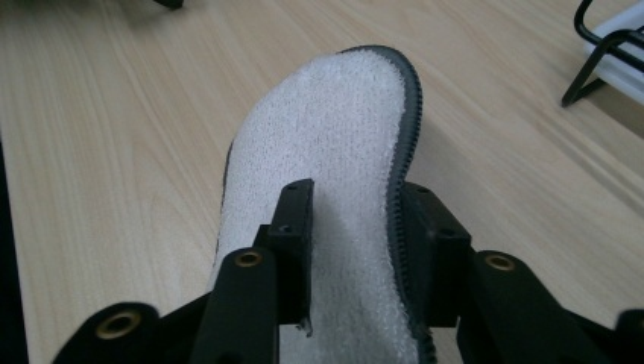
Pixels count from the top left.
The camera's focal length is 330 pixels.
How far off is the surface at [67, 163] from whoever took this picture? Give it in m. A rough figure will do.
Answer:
Around 0.18 m.
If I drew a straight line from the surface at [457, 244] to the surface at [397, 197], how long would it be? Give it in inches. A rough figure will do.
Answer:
Around 1 in.
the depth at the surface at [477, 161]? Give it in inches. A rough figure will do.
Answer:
Around 6 in.
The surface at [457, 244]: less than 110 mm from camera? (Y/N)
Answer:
Y.
